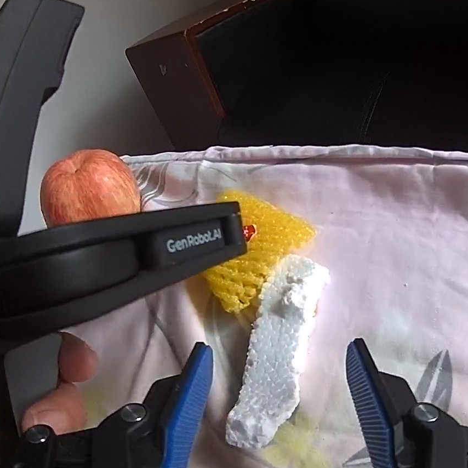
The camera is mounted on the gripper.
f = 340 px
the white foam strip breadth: 1.0 inches
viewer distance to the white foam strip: 5.6 inches
